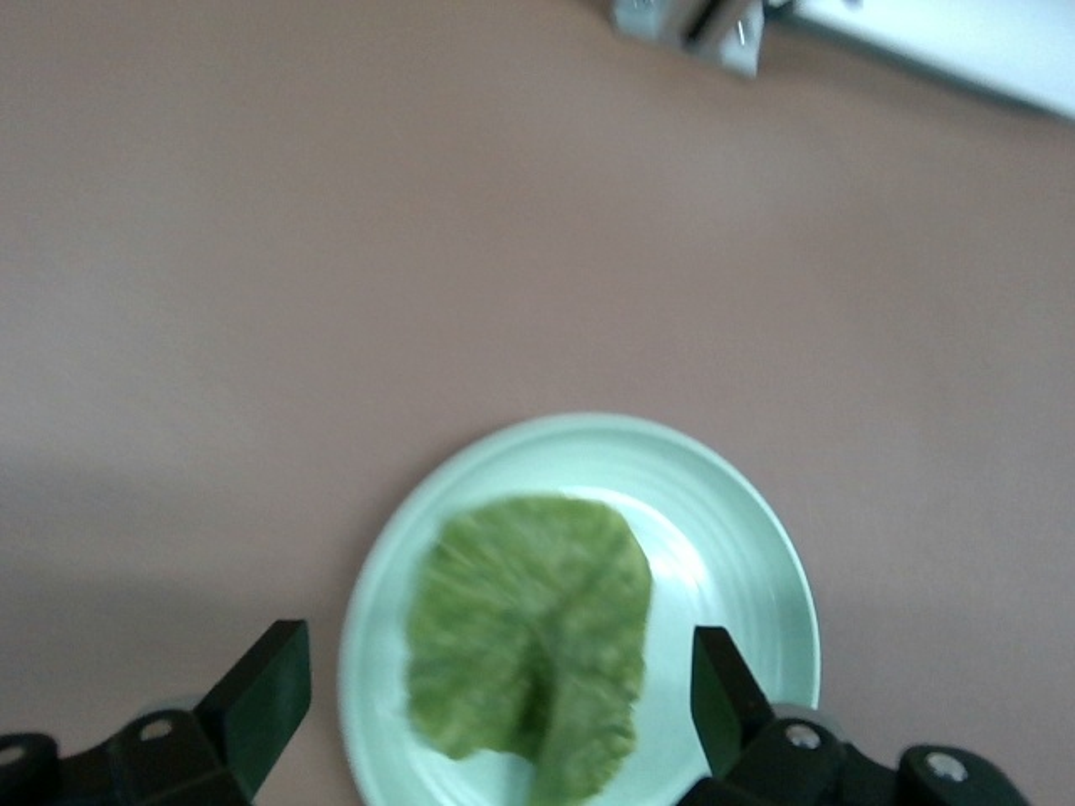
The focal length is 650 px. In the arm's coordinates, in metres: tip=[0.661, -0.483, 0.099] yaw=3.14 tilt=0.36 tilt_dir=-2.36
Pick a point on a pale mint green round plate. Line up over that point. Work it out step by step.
Pale mint green round plate: at (738, 556)
Spot straight below the gripper: (456, 607)
Gap right in the picture ≈ 0.125 m
Gap up in the picture ≈ 0.015 m
Picture right, in the arm's axes = (cos(yaw), sin(yaw)) = (cos(3.14), sin(3.14)) = (-1.000, 0.002)
Picture up, in the arm's axes = (-sin(yaw), cos(yaw)) = (-0.002, -1.000)
Move = gap right × picture right + gap up × picture up = 0.125 × (-1.000, 0.002) + 0.015 × (-0.002, -1.000) = (-0.125, -0.015) m
Target = tip + move = (0.661, -0.483) + (-0.125, -0.015) = (0.536, -0.498) m
Distance to move = √((-0.125)² + (-0.015)²) = 0.126 m
Lined up to begin with (within 0.02 m)? 0.126 ≥ 0.02, so no
